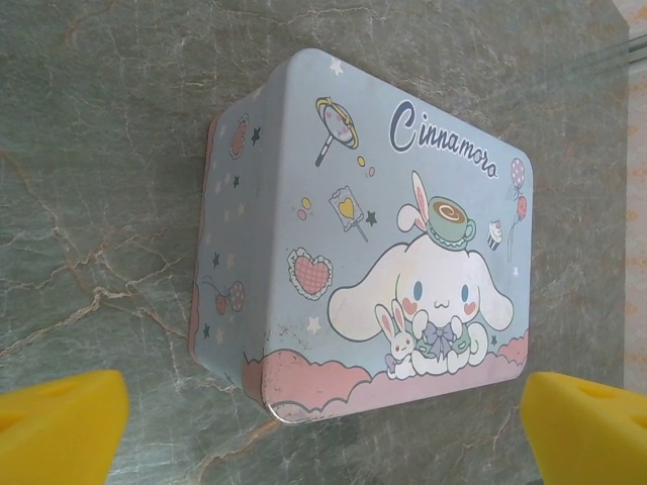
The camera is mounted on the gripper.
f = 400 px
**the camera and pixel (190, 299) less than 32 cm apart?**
yep

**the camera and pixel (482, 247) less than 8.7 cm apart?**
nope

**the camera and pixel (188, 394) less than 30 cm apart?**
yep

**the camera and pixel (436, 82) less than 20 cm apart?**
nope

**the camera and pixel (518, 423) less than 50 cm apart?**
yep

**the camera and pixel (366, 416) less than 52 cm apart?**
yep

